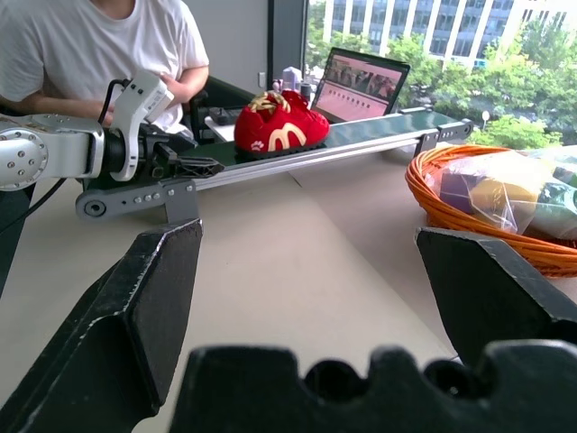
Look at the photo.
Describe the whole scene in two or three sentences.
Black gripper fingers frame a pale table, where a red bag with a yellow logo rests on a green conveyor belt next to another robot arm. An orange basket holding plastic-wrapped items is on the right, and an open laptop is behind the belt. A person in a white T-shirt is at the back left, and a large window shows trees and a building outside.
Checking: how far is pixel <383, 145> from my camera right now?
about 22.3 inches
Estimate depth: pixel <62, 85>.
about 34.2 inches
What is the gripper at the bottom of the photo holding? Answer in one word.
Nothing
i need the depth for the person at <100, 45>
about 33.8 inches
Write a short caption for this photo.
A red bag sits on a conveyor belt beside a robot arm, with an orange basket nearby.
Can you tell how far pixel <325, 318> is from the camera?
about 13.7 inches
